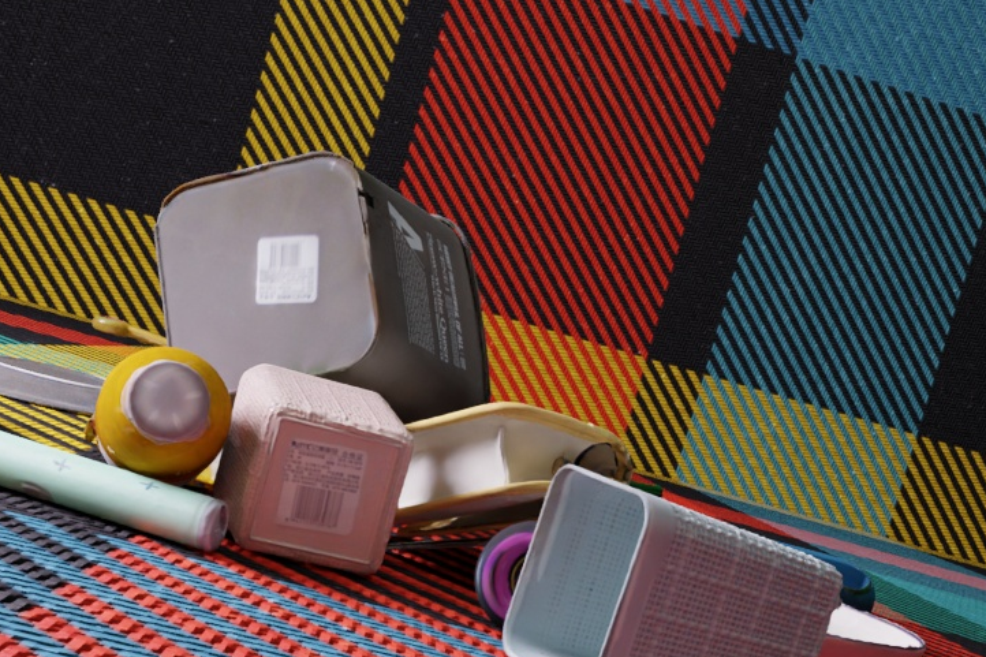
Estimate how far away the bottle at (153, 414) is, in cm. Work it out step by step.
Endpoints: (93, 413), (231, 413)
True span ≈ 7.2 cm
Span in pixels = 231 - 93 = 138 px
Focal length ≈ 1250 px
Depth = focal length * true span / span in pixels = 1250 * 7.2 / 138 = 65.2 cm
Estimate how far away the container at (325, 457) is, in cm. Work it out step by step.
Endpoints: (221, 450), (399, 496)
True span ≈ 9.9 cm
Span in pixels = sqrt((399 - 221)^2 + (496 - 450)^2) = 184 px
Depth = focal length * true span / span in pixels = 1250 * 9.9 / 184 = 67.3 cm
